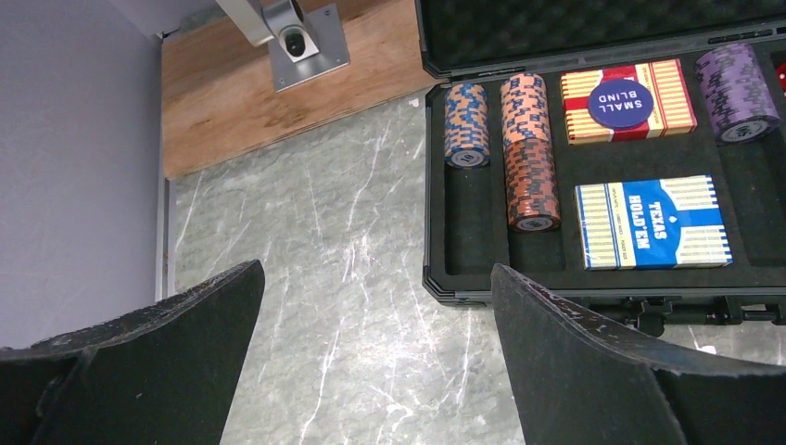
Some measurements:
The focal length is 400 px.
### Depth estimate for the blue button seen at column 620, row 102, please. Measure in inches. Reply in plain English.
The camera sees the blue button seen at column 620, row 102 at a depth of 12.5 in.

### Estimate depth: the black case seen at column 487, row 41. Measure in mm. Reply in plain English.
The z-distance from the camera to the black case seen at column 487, row 41 is 380 mm.

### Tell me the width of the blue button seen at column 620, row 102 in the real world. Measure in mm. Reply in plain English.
The breadth of the blue button seen at column 620, row 102 is about 48 mm.

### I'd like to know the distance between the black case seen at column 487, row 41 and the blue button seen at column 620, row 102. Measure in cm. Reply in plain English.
A string stretched from the black case seen at column 487, row 41 to the blue button seen at column 620, row 102 would measure 13.6 cm.

